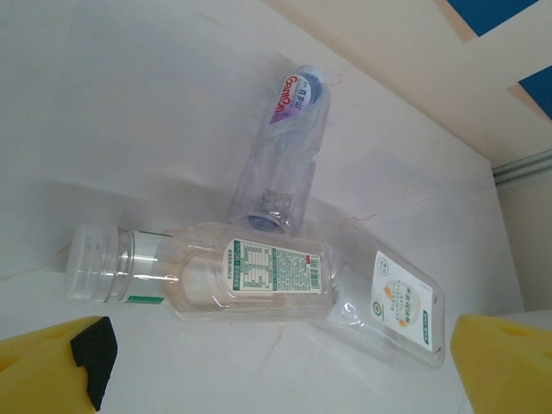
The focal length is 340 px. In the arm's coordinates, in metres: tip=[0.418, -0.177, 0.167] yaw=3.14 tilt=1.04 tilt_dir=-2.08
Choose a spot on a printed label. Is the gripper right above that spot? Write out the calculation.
Printed label: at (256, 266)
Where the gripper would land: (124, 343)
Offset right in the picture ≈ 0.052 m
Offset up in the picture ≈ 0.042 m
Picture right, in the arm's axes = (cos(yaw), sin(yaw)) = (cos(3.14), sin(3.14)) = (-1.000, 0.002)
Picture up, in the arm's axes = (-sin(yaw), cos(yaw)) = (-0.002, -1.000)
Move = offset right * picture right + offset up * picture up = 0.052 * (-1.000, 0.002) + 0.042 * (-0.002, -1.000) = (-0.052, -0.042) m
New position = tip + move = (0.418, -0.177) + (-0.052, -0.042) = (0.366, -0.219) m
Length of the move = sqrt((-0.052)^2 + (-0.042)^2) = 0.067 m
Lined up (within 0.02 m)? 0.067 >= 0.02, so no
